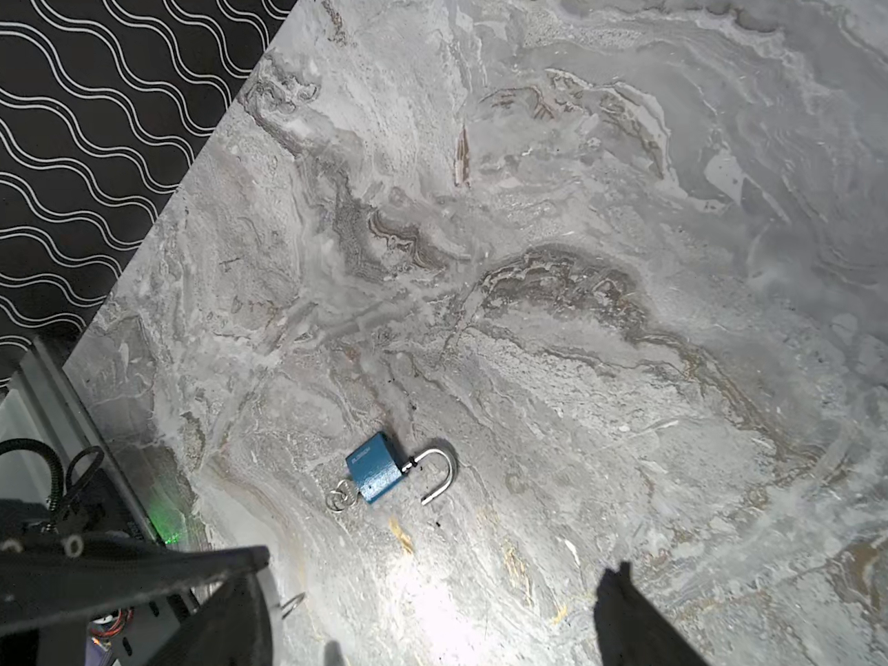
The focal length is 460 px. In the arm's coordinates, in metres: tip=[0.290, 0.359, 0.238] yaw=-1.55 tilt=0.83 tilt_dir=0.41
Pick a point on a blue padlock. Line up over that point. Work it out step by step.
Blue padlock: pixel (375, 468)
Where the gripper would land: (555, 519)
Error right in the picture ≈ -0.124 m
Error up in the picture ≈ 0.032 m
Picture right, in the arm's axes = (cos(yaw), sin(yaw)) = (cos(-1.55), sin(-1.55)) = (0.021, -1.000)
Picture up, in the arm's axes = (-sin(yaw), cos(yaw)) = (1.000, 0.021)
Move = error right × picture right + error up × picture up = -0.124 × (0.021, -1.000) + 0.032 × (1.000, 0.021) = (0.029, 0.125) m
Target = tip + move = (0.290, 0.359) + (0.029, 0.125) = (0.319, 0.484) m
Distance to move = √(0.029² + 0.125²) = 0.128 m
Lined up to begin with (within 0.02 m)? 0.128 ≥ 0.02, so no
